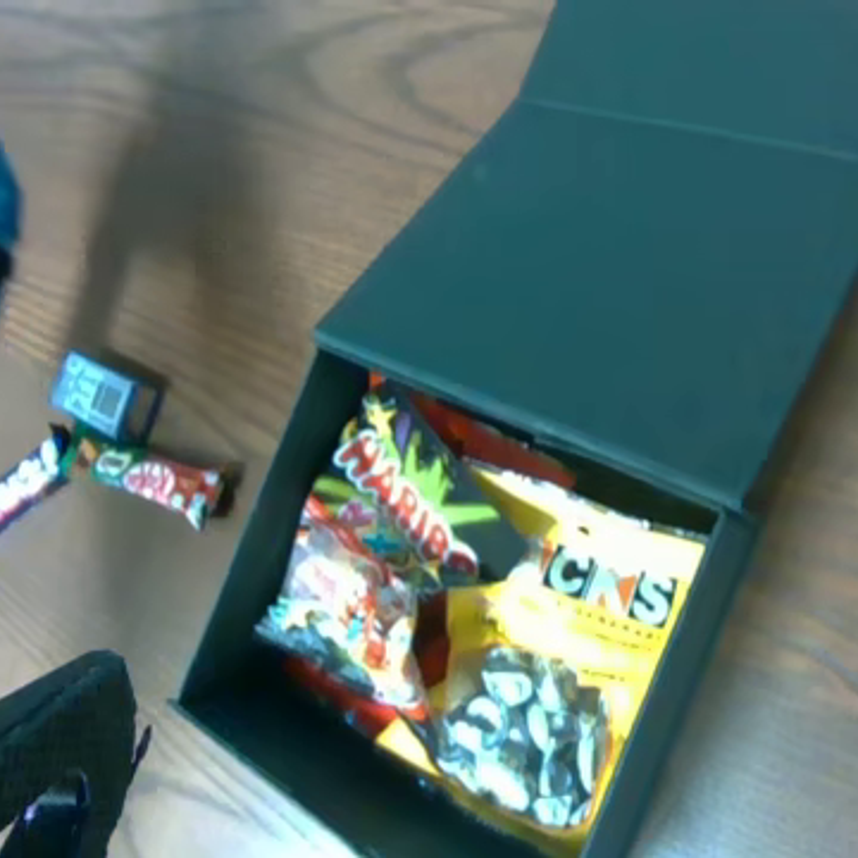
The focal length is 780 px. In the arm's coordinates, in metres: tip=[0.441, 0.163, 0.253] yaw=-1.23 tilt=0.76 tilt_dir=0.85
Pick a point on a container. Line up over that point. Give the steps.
Container: pixel (666, 284)
Spot straight below the gripper: (756, 629)
Offset right in the picture ≈ -0.021 m
Offset up in the picture ≈ 0.140 m
Picture right, in the arm's axes = (cos(yaw), sin(yaw)) = (cos(-1.23), sin(-1.23)) = (0.334, -0.942)
Picture up, in the arm's axes = (-sin(yaw), cos(yaw)) = (0.942, 0.334)
Move = offset right · picture right + offset up · picture up = -0.021 · (0.334, -0.942) + 0.140 · (0.942, 0.334) = (0.125, 0.067) m
Goal = tip + move = (0.441, 0.163) + (0.125, 0.067) = (0.566, 0.230) m
Length of the move = √(0.125² + 0.067²) = 0.142 m
Lined up before the move (within 0.02 m)? 0.142 ≥ 0.02, so no
